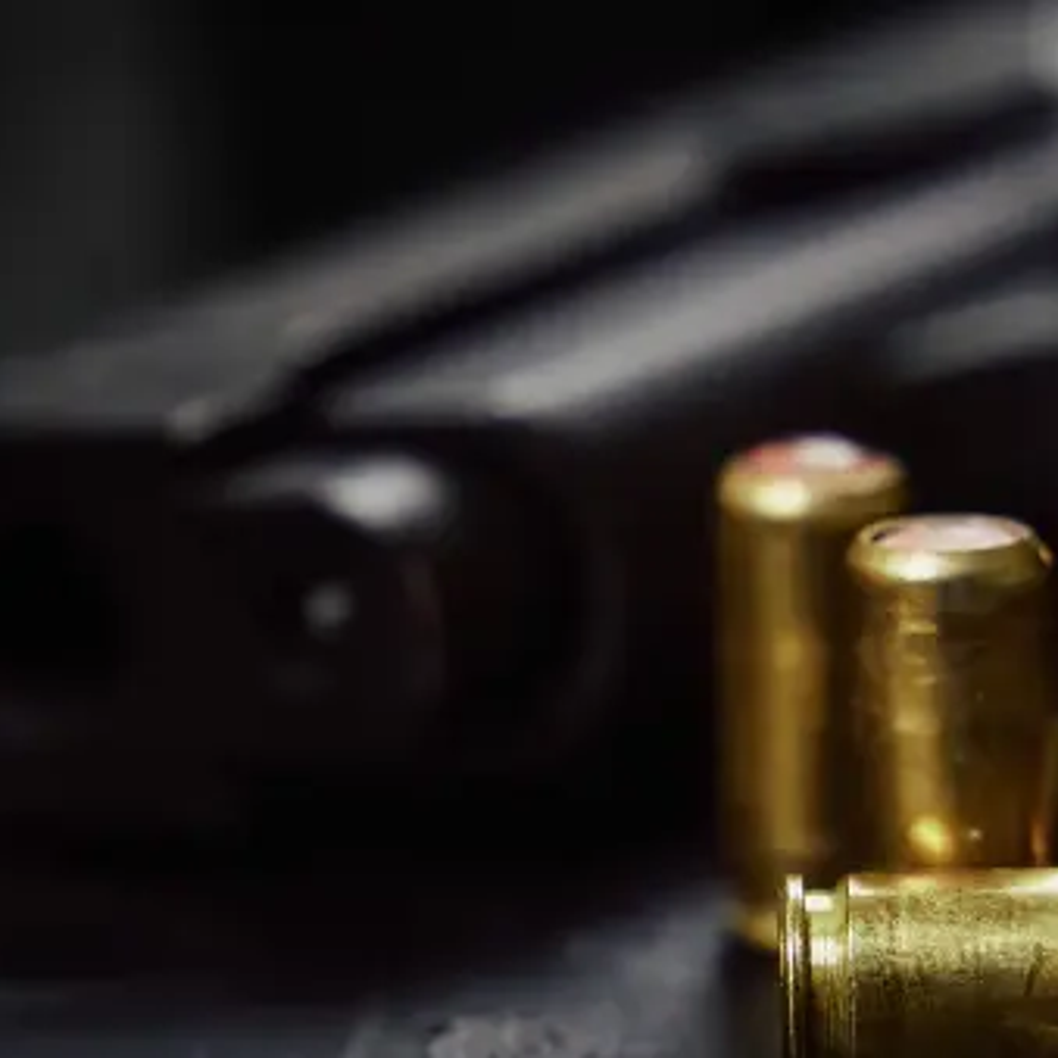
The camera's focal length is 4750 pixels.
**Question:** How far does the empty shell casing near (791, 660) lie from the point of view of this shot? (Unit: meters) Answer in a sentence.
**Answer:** The depth of the empty shell casing near (791, 660) is 0.215 meters.

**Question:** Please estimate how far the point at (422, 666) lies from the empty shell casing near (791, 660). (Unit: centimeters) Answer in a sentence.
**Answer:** The real-world distance between the point at (422, 666) and the empty shell casing near (791, 660) is approximately 1.9 centimeters.

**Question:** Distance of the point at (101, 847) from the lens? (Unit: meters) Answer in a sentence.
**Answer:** The point at (101, 847) appears at a camera distance of 0.234 meters.

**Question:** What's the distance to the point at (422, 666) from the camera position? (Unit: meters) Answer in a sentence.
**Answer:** Looking through the camera, the point at (422, 666) is about 0.223 meters away.

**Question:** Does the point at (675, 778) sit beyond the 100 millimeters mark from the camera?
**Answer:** yes

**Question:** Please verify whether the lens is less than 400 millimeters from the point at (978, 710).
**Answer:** yes

